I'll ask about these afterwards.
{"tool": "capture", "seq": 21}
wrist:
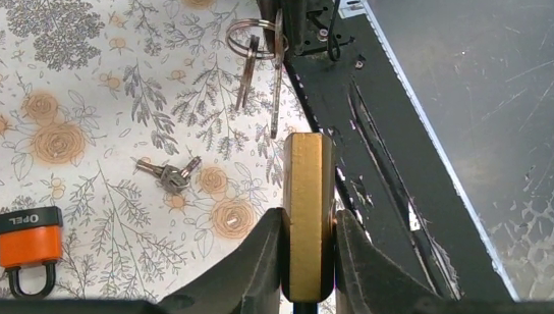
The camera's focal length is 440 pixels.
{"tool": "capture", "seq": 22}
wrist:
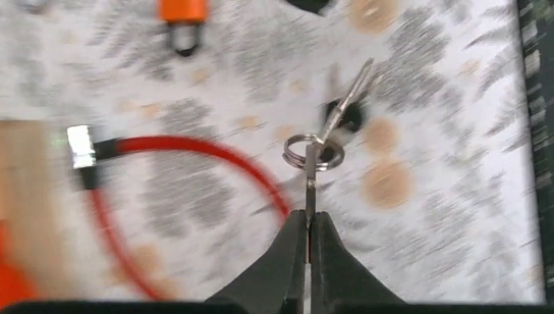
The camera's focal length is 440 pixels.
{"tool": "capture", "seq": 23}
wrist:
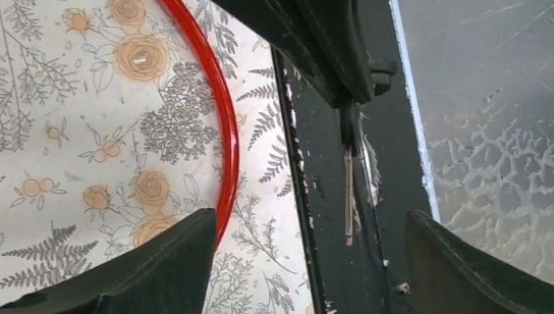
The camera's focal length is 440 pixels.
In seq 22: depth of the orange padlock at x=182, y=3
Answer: 38.2 cm
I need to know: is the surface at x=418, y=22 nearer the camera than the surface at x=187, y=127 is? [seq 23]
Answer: nope
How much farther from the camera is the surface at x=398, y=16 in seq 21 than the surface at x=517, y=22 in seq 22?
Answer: 21.8 cm
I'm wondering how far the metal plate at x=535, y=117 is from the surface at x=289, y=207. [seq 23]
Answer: 29.2 cm
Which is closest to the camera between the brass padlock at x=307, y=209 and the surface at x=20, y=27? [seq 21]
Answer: the brass padlock at x=307, y=209
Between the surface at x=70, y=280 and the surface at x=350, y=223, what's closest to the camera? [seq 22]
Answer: the surface at x=350, y=223
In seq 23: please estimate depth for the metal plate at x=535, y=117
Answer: 45.0 cm
